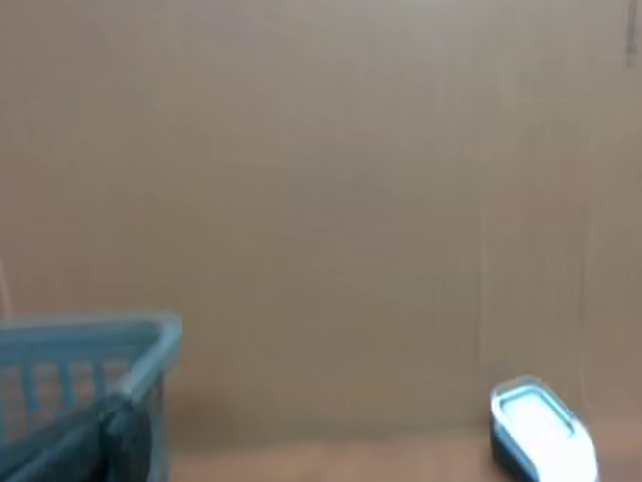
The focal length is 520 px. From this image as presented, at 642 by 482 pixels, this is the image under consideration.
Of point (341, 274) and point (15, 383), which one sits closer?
point (15, 383)

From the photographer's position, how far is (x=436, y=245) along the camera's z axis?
0.691 meters

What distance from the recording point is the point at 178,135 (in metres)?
0.689

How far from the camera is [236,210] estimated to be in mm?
706

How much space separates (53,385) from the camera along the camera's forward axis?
549 mm

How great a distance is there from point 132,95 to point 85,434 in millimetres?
665

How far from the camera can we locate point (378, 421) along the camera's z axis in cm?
76.6

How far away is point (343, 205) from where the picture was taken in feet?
2.265

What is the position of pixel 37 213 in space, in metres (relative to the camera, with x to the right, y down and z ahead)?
(-0.366, -0.036, 0.731)

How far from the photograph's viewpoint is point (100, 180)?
713 millimetres

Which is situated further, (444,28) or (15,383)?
(444,28)

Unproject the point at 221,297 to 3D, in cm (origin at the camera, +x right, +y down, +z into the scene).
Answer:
(-13.3, 7.7, 73.8)

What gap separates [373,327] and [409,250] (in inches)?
4.78

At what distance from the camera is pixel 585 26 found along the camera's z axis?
23.69 inches

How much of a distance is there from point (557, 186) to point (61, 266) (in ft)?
2.205

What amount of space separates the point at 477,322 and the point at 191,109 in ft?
1.558

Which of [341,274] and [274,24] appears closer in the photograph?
[274,24]

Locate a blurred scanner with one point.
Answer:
(545, 447)

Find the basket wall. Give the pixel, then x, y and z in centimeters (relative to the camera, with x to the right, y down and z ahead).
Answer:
(20, 370), at (-29.1, 12.7, 54.8)
